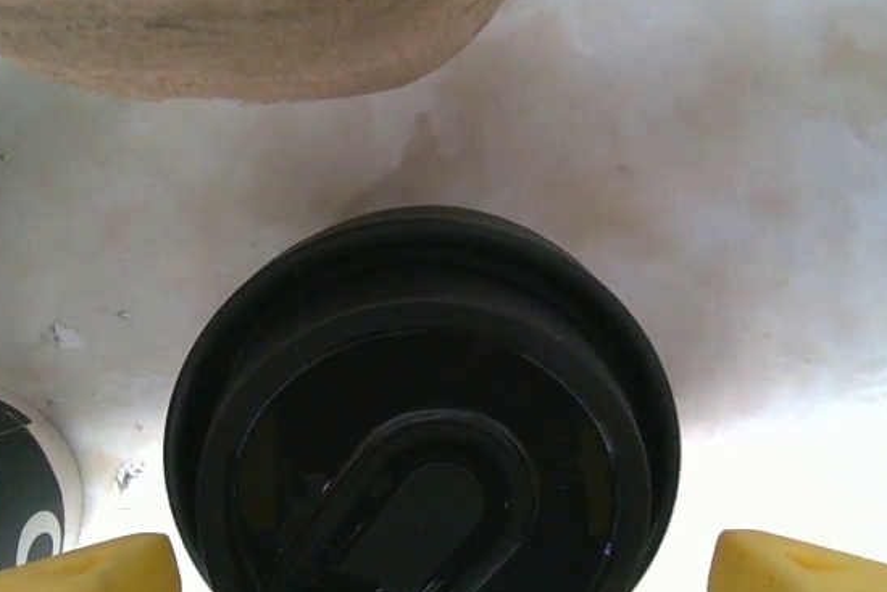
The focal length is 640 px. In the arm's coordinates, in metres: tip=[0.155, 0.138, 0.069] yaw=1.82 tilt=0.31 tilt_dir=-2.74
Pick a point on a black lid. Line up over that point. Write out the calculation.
Black lid: pixel (426, 452)
Where the gripper would land: (445, 549)
Error right in the image ≈ -0.002 m
Error up in the image ≈ 0.015 m
Image right, in the arm's axes = (cos(yaw), sin(yaw)) = (cos(1.82), sin(1.82)) = (-0.247, 0.969)
Image up, in the arm's axes = (-sin(yaw), cos(yaw)) = (-0.969, -0.247)
Move = error right × image right + error up × image up = -0.002 × (-0.247, 0.969) + 0.015 × (-0.969, -0.247) = (-0.014, -0.006) m
New position = tip + move = (0.155, 0.138) + (-0.014, -0.006) = (0.141, 0.132) m
Distance to move = √((-0.014)² + (-0.006)²) = 0.015 m
Already lined up (within 0.02 m)? 0.015 < 0.02, so yes
